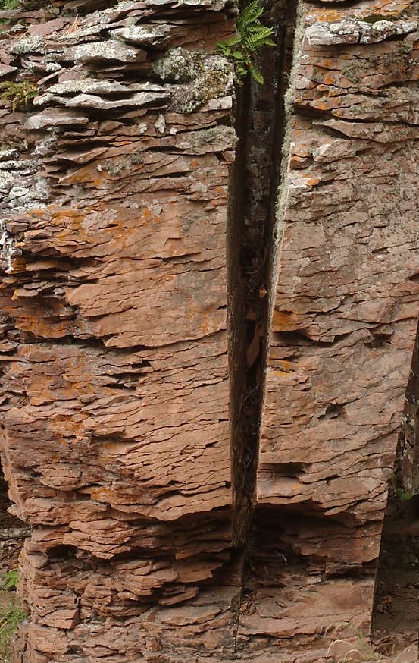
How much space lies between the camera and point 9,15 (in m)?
6.98

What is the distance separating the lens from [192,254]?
6543 millimetres

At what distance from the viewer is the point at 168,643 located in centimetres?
743

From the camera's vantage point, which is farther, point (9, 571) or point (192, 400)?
point (9, 571)

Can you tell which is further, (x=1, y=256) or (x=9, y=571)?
(x=9, y=571)

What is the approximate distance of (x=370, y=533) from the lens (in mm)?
7365

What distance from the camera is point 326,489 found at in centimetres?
710

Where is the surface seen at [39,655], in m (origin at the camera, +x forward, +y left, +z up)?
(7.50, 1.24, -2.36)

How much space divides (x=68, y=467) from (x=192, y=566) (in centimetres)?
119

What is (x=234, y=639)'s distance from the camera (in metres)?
7.46

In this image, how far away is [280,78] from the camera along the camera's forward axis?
7374 mm

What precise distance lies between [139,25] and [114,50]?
25cm

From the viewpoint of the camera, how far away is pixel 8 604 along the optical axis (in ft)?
30.8

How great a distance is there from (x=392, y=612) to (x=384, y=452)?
2.42 m

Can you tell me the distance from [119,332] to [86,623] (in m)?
2.34

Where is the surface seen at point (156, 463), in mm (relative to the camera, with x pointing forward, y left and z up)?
(6903, 361, -891)

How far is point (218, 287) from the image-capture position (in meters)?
6.61

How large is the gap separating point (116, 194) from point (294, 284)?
1305mm

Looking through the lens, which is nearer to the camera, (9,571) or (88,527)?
(88,527)

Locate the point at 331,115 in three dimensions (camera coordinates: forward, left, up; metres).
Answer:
(6.48, -0.80, 1.40)

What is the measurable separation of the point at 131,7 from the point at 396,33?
5.66 ft
